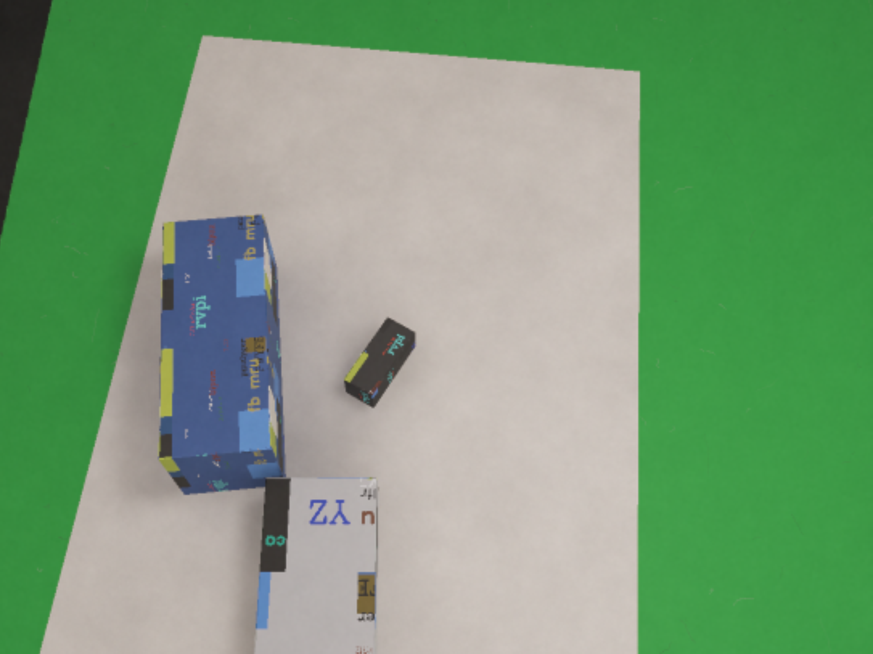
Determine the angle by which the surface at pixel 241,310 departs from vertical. 90°
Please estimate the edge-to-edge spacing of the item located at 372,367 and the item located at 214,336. 5 cm
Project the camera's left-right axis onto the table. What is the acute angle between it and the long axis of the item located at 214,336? 84°
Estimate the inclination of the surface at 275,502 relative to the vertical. 90°
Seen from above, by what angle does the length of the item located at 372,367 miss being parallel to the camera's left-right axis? 59°
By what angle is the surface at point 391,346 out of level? 1°
